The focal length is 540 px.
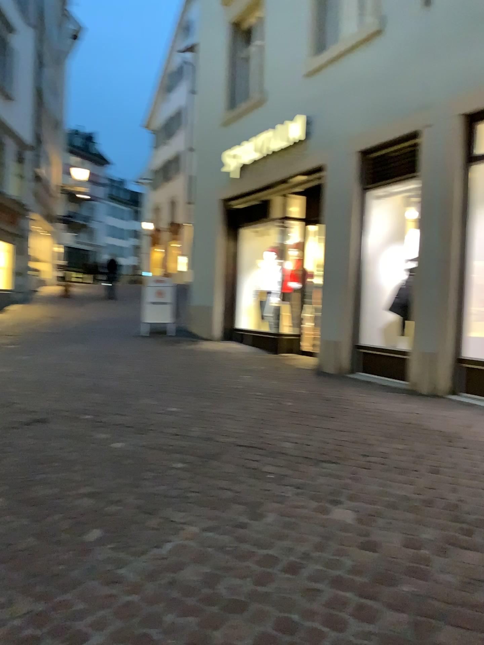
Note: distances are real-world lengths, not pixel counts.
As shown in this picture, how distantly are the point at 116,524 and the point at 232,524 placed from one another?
575 millimetres

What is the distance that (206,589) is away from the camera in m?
2.10

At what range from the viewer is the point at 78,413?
4645mm

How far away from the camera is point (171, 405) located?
480 centimetres

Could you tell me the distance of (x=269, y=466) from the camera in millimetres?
3305

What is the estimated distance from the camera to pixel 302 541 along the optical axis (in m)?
2.42

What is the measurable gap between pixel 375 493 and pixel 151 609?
4.48 feet

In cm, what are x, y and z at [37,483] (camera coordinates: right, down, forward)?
(-121, 100, 318)

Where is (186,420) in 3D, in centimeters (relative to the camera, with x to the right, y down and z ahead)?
(-44, 85, 434)

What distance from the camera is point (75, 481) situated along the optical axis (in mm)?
3189

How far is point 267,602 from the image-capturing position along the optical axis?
201 cm

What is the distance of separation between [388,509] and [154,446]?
1720 mm

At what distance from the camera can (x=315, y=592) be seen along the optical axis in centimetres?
205

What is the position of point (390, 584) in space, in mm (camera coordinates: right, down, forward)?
(581, 1044, 2076)

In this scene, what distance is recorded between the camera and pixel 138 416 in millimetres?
4516

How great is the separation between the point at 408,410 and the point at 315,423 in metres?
0.90

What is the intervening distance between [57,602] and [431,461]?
2242mm
